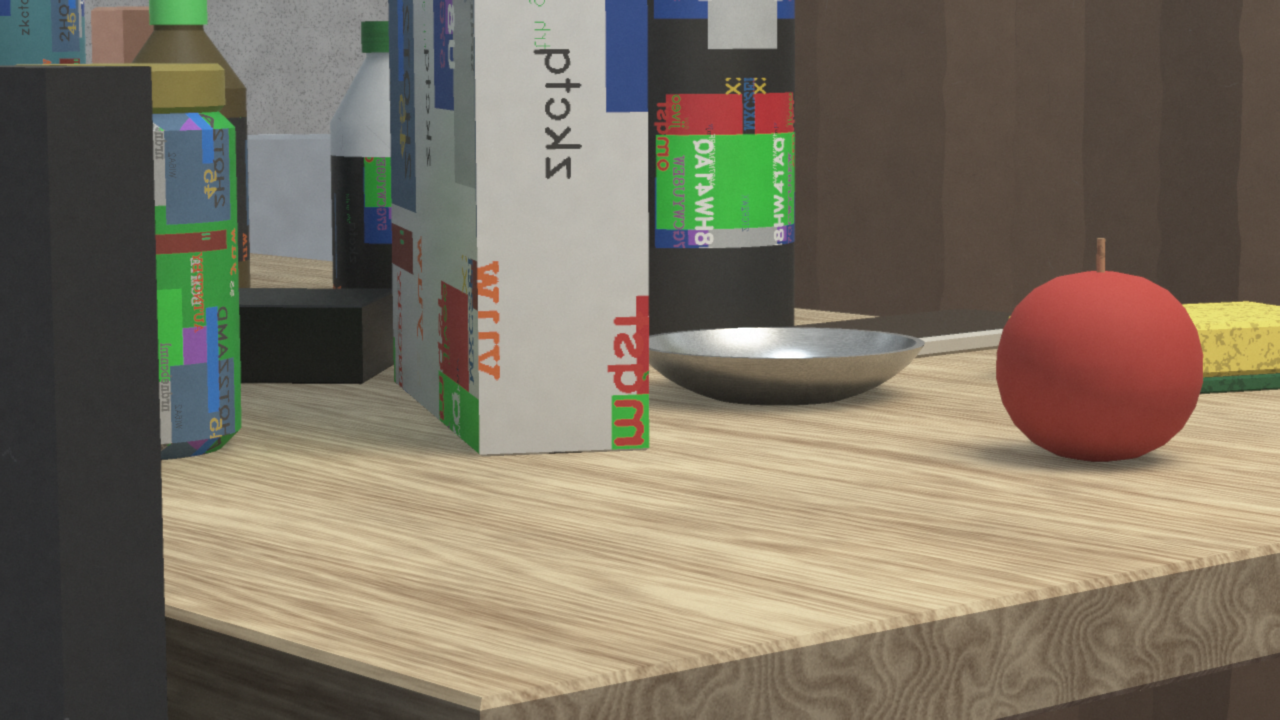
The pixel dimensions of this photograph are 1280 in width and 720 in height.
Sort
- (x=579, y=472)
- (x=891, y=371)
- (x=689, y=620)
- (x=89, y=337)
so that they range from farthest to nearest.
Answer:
(x=891, y=371)
(x=579, y=472)
(x=689, y=620)
(x=89, y=337)

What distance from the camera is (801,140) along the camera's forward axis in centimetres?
293.2

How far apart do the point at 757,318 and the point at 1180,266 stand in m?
1.432

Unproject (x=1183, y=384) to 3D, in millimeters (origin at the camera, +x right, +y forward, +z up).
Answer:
(161, 821, -7)

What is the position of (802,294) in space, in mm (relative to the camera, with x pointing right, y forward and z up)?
(173, 2949, 70)

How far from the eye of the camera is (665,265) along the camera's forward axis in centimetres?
119.0

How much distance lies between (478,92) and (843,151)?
6.755 feet

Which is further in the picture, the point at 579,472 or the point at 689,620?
the point at 579,472

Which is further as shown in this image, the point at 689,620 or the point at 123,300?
the point at 689,620

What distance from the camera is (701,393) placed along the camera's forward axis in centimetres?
98.3

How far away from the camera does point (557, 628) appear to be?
1.993 feet

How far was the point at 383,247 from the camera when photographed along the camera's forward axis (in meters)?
1.139

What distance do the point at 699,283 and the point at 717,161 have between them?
53 mm

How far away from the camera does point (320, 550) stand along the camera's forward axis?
703mm

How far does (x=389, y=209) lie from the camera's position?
1.137m

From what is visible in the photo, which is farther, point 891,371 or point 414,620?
point 891,371

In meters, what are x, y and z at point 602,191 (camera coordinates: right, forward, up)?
(-0.012, 0.859, 0.052)

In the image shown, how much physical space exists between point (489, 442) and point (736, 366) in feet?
0.408

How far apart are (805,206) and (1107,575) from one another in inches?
89.83

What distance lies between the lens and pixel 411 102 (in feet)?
3.216

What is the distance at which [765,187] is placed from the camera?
119.5 centimetres

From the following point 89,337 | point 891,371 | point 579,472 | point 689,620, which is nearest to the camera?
point 89,337

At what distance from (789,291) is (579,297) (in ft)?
1.201
